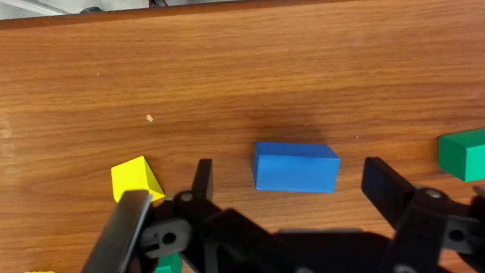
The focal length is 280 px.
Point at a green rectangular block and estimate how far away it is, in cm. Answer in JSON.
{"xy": [464, 153], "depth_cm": 21.4}
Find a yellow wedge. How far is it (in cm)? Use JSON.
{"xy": [130, 175], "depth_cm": 22.2}
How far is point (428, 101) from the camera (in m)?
0.226
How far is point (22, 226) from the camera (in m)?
0.245
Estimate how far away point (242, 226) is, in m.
0.089
